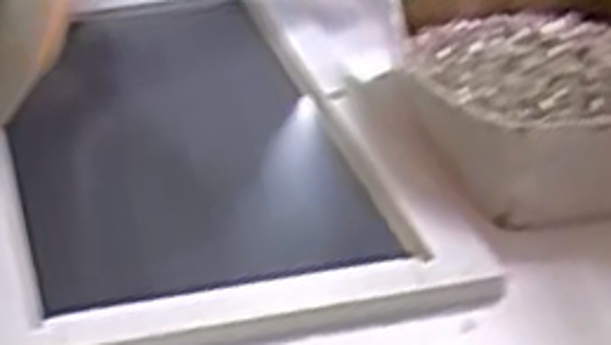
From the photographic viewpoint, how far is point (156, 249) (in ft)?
3.817

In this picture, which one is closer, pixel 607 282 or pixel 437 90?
pixel 607 282

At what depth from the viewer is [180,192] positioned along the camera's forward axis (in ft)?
3.692

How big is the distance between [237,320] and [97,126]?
0.406 metres

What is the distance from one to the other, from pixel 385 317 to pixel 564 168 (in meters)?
0.132

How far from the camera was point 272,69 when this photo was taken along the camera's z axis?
110.1 cm

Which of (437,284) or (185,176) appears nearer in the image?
(437,284)

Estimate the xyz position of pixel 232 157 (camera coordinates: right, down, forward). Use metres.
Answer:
(-0.056, -0.012, 1.133)

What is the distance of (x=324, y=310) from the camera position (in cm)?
70.7

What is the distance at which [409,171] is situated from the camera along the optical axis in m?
0.847

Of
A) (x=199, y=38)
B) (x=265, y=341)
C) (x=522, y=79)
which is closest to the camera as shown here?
(x=265, y=341)

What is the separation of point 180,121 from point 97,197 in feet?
0.311

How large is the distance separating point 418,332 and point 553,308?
6.7 centimetres

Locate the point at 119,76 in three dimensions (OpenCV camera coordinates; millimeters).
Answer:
(-134, -69, 1054)

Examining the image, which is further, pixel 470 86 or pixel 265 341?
pixel 470 86

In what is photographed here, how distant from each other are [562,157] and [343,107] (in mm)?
189

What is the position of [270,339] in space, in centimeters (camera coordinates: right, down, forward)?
(-1.7, 7.8, 69.7)

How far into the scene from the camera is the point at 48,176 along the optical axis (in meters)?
1.105

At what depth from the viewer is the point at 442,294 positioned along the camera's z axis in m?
0.719

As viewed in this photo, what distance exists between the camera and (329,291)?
28.22 inches

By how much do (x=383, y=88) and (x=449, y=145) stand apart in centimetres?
9.8

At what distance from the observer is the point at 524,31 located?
0.935 metres

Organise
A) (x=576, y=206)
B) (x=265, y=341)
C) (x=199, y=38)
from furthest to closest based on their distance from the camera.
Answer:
1. (x=199, y=38)
2. (x=576, y=206)
3. (x=265, y=341)
